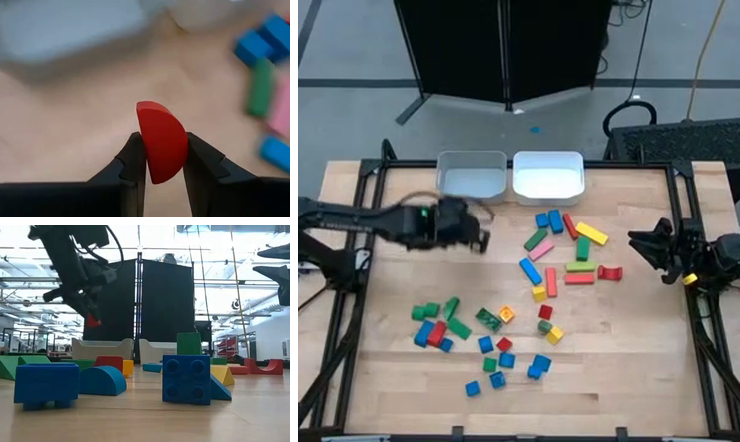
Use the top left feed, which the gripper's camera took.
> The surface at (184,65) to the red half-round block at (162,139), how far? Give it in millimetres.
182 millimetres
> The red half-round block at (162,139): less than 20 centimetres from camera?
Yes
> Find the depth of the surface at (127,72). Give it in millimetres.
240 millimetres
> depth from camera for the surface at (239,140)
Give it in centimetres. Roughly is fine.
24 centimetres
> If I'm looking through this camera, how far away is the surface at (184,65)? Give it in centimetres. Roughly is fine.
25 centimetres
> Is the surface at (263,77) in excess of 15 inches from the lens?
No
